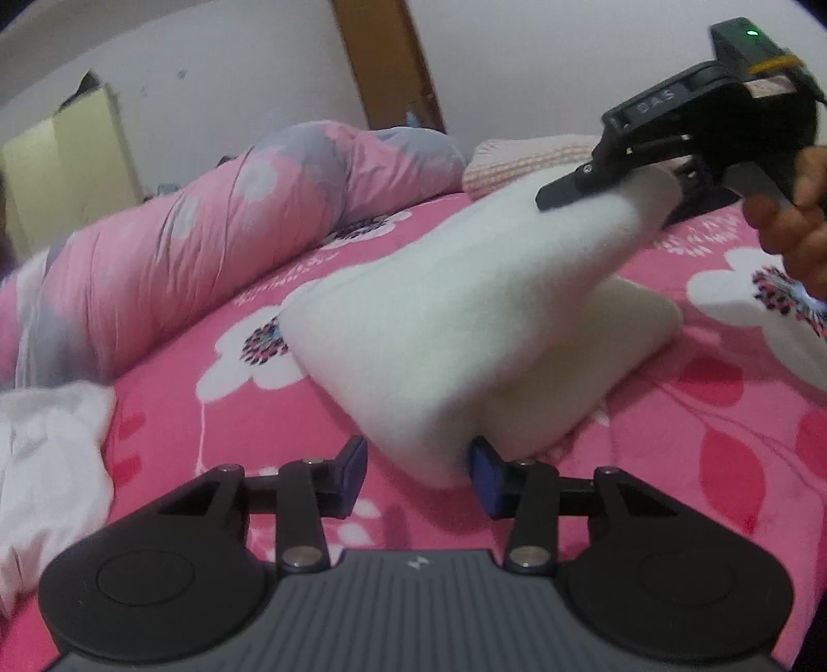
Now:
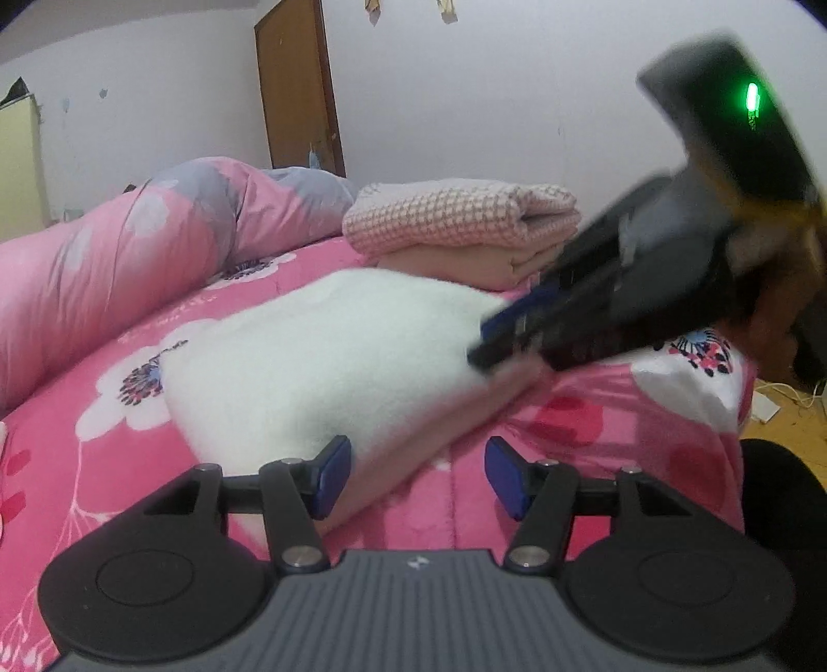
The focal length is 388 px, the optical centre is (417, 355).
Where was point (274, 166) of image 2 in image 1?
[373, 128]
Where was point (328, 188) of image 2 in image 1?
[437, 147]
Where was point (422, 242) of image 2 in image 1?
hidden
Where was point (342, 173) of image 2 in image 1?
[445, 132]
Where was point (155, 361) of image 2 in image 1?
[277, 320]
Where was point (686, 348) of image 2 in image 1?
[809, 315]
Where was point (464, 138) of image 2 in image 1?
[565, 94]
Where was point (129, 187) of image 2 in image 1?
[224, 159]
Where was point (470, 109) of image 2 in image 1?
[567, 64]
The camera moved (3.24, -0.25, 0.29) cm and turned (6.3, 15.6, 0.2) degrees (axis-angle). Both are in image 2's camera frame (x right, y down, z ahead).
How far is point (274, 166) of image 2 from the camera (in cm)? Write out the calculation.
Match in image 1: (373, 128)
Lens distortion: too large to triangulate
Estimated depth ≈ 239.2 cm
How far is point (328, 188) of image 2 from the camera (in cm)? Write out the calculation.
Match in image 1: (437, 147)
Lens distortion: too large to triangulate
Estimated depth ≈ 92.5 cm
